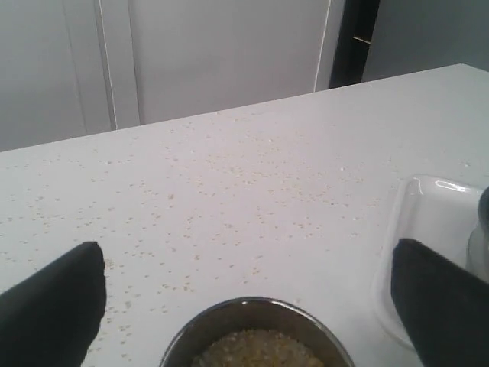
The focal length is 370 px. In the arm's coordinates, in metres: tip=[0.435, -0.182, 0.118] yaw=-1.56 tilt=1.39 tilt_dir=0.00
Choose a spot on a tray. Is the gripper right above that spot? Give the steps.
Tray: pixel (435, 208)
Spot straight below the gripper: (237, 356)
Offset right in the picture ≈ 0.174 m
Offset up in the picture ≈ 0.179 m
Picture right, in the arm's axes = (cos(yaw), sin(yaw)) = (cos(-1.56), sin(-1.56)) = (0.011, -1.000)
Picture up, in the arm's axes = (-sin(yaw), cos(yaw)) = (1.000, 0.011)
Move = offset right × picture right + offset up × picture up = 0.174 × (0.011, -1.000) + 0.179 × (1.000, 0.011) = (0.181, -0.172) m
Goal = tip + move = (0.435, -0.182) + (0.181, -0.172) = (0.616, -0.354) m
Distance to move = √(0.181² + (-0.172)²) = 0.250 m
Lined up (within 0.02 m)? 0.250 ≥ 0.02, so no
